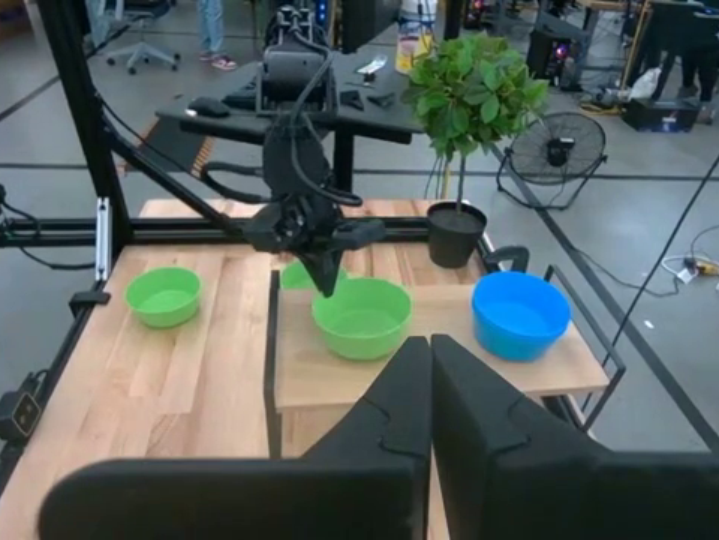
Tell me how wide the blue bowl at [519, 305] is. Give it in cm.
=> 11.4 cm
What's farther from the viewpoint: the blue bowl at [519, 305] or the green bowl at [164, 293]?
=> the green bowl
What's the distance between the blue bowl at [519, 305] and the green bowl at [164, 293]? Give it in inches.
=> 23.1 in
